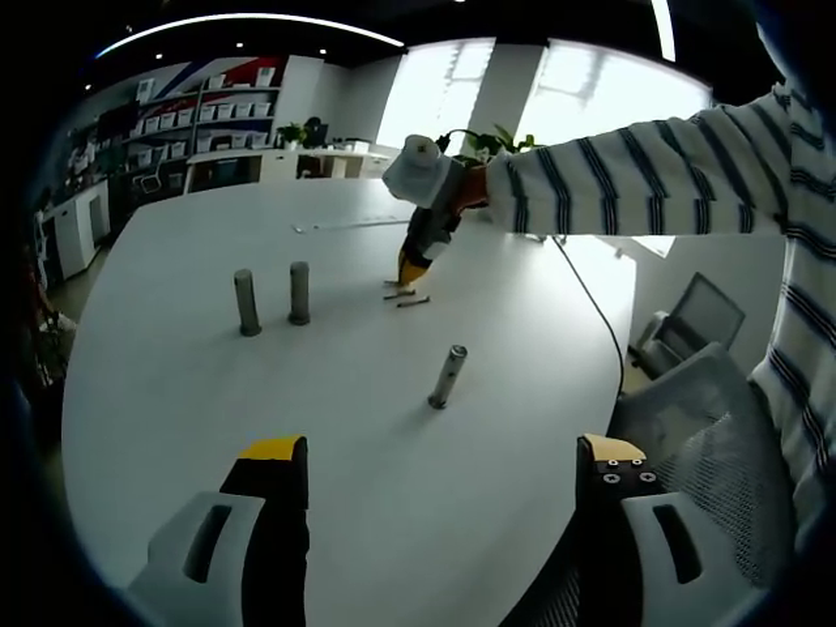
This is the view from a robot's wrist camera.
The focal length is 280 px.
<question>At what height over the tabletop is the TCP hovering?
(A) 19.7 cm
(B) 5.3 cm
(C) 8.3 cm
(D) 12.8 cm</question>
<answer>C</answer>
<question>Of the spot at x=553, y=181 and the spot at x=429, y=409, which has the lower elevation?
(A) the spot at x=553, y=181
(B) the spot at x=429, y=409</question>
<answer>B</answer>
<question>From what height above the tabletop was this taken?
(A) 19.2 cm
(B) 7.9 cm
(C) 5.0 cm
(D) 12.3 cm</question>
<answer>A</answer>
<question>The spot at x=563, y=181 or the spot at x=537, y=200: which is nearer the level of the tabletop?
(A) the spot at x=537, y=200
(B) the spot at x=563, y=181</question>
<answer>A</answer>
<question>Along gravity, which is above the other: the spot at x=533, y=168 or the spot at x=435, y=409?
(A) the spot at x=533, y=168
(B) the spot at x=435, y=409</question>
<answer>A</answer>
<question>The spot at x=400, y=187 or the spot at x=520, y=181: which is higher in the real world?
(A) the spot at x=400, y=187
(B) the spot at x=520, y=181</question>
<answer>B</answer>
